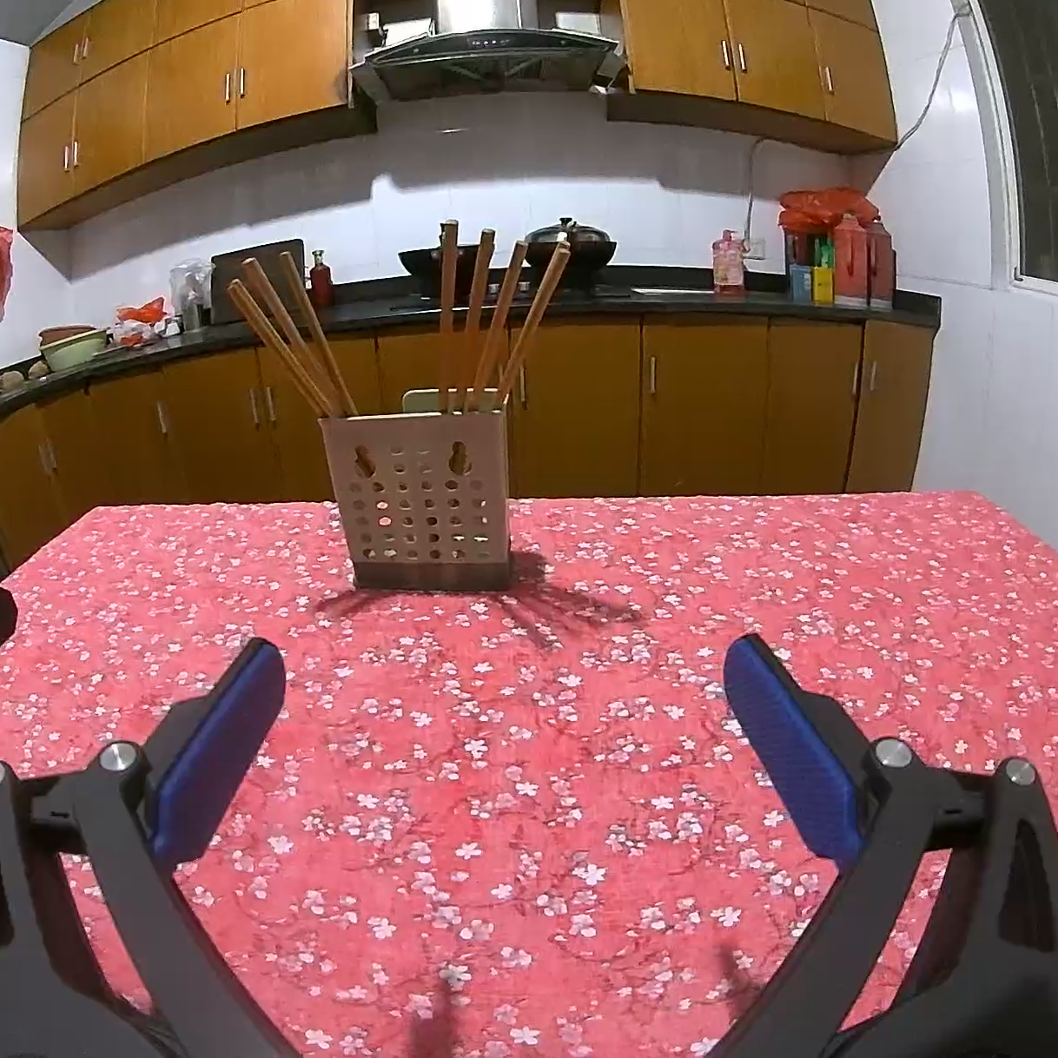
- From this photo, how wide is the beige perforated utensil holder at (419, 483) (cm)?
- 12.7 centimetres
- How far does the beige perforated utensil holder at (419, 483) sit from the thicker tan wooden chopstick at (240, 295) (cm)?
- 18.2 centimetres
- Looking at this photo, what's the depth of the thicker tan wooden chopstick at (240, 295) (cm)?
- 29.8 centimetres
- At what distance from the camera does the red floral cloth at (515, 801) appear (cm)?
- 23.4 centimetres
